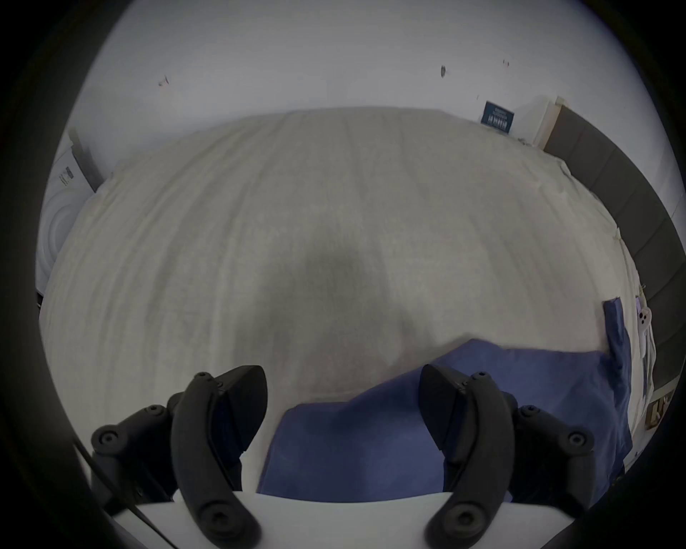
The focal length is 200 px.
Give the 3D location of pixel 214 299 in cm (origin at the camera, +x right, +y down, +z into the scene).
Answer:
(-10.2, 1.9, 13.9)

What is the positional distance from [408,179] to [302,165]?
14.1cm

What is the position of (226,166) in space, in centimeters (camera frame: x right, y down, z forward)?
(-18.6, -17.2, 25.6)

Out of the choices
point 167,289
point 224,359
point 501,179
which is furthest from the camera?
point 501,179

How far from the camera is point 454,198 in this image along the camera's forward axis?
215mm

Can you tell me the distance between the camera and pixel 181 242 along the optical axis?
0.170 m

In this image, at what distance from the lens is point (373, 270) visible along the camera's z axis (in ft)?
0.514

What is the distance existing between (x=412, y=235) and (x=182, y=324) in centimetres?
21.4

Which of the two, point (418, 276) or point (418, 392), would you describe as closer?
point (418, 392)

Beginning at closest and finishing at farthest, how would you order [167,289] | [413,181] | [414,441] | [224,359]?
[414,441], [224,359], [167,289], [413,181]

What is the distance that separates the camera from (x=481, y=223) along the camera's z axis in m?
0.194

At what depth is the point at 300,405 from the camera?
105 mm

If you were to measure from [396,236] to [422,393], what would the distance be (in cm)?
13.0

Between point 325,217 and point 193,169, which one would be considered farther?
point 193,169

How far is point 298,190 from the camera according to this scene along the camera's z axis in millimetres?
211

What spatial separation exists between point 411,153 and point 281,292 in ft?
0.957

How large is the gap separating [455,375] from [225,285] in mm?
168

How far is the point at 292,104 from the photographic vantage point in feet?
1.665

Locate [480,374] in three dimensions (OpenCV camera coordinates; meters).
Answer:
(0.063, 0.046, 0.073)

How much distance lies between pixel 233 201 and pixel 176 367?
182mm

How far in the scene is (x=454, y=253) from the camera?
169 mm

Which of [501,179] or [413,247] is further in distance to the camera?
[501,179]

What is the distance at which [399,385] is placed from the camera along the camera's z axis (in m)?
0.111
